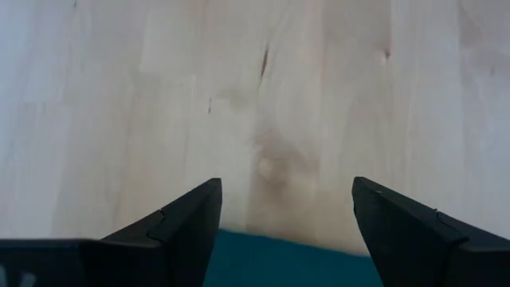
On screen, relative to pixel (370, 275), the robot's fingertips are higher.
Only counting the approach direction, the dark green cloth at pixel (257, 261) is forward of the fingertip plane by 27 mm.
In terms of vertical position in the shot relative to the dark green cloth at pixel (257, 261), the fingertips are further up.
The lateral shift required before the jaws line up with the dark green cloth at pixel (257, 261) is 10 mm left.
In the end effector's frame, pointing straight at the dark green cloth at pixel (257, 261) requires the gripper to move down.
